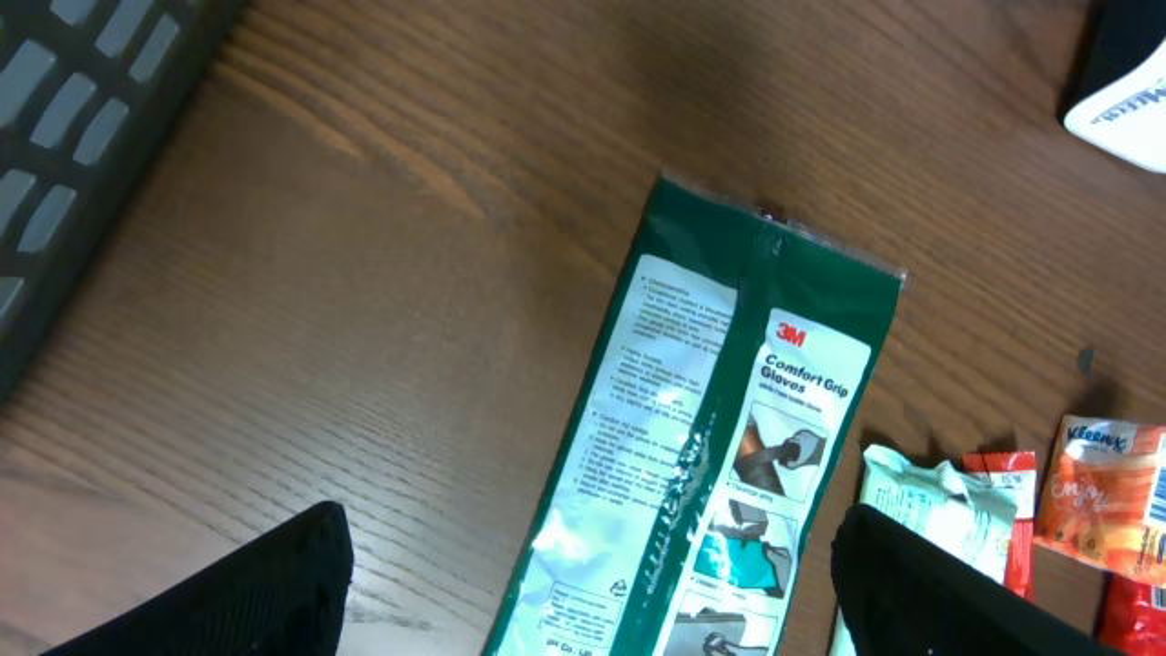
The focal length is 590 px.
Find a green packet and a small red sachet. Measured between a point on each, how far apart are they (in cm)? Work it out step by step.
Green packet: pixel (747, 325), depth: about 28.8 cm
Small red sachet: pixel (1006, 471), depth: about 30.8 cm
Difference across the image: about 16.2 cm
Depth difference = 30.8 - 28.8 = 2.0 cm
Total distance = sqrt(difference across the image^2 + depth difference^2) = sqrt(16.2^2 + 2.0^2) = 16.3 cm
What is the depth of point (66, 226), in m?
0.217
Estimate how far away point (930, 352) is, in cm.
31.9
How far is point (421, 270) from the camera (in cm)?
27.8
